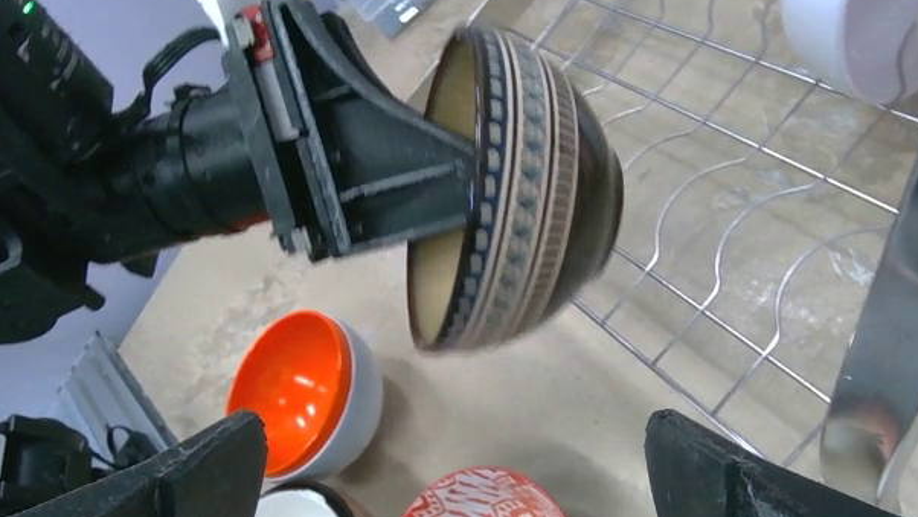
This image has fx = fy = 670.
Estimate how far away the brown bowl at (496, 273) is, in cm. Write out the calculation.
True span ≈ 8.9 cm
Edge pixels: (501, 344), (537, 55)
Apparent span = √((537 − 501)² + (344 − 55)²) = 291 px
Distance = focal length × true span / apparent span = 670 × 8.9 / 291 = 20.5 cm
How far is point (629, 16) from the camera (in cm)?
45.7
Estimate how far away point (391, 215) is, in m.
0.27
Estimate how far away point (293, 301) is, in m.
0.58
